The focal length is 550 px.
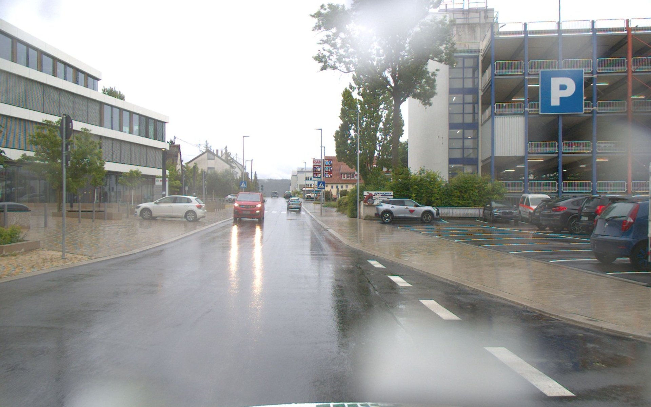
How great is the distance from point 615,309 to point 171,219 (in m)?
26.9

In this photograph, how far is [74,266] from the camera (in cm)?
1167

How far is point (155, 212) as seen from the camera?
31.6 m

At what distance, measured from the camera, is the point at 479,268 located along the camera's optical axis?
12.6 meters

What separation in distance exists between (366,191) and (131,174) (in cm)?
3631

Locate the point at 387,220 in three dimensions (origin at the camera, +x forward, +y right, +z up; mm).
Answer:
(35550, 3697, -1236)

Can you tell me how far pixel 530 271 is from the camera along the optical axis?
11795mm

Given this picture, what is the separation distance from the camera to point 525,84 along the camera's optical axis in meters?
43.9

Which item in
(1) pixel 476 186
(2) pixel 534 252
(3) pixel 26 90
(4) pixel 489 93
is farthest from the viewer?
(3) pixel 26 90

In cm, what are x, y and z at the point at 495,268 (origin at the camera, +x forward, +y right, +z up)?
(1254, 377, -149)

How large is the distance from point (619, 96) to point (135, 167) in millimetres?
77926

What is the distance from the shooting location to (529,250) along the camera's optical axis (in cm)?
1586

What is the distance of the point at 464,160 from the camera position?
49.3m

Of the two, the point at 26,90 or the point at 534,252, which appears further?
the point at 26,90

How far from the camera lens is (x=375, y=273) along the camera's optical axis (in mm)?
11698

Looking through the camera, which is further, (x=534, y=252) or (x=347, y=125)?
(x=347, y=125)

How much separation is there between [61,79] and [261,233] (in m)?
40.5

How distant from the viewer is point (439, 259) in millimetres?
14513

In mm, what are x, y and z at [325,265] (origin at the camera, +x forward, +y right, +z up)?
(53012, -539, -6017)

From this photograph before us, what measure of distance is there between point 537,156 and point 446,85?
10080 millimetres

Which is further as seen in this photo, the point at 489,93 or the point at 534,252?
the point at 489,93

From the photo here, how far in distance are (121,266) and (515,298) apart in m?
8.09

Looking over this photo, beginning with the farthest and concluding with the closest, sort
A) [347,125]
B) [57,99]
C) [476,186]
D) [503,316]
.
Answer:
[57,99], [347,125], [476,186], [503,316]
